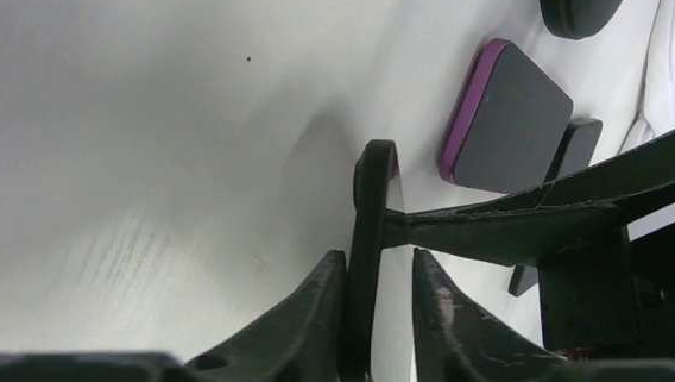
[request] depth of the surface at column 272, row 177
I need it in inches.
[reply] 6.5
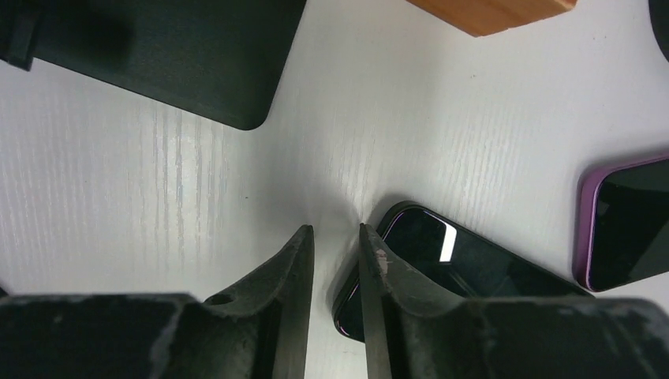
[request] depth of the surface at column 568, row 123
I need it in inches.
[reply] 6.6
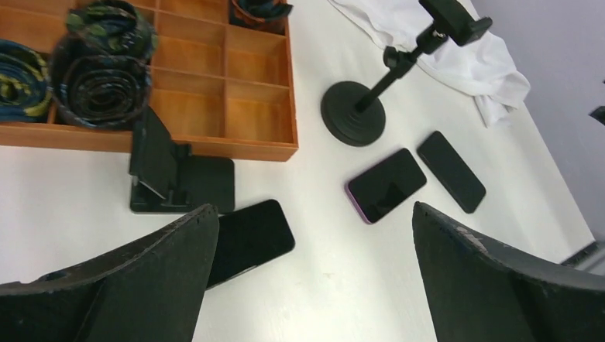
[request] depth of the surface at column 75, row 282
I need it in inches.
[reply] 2.8
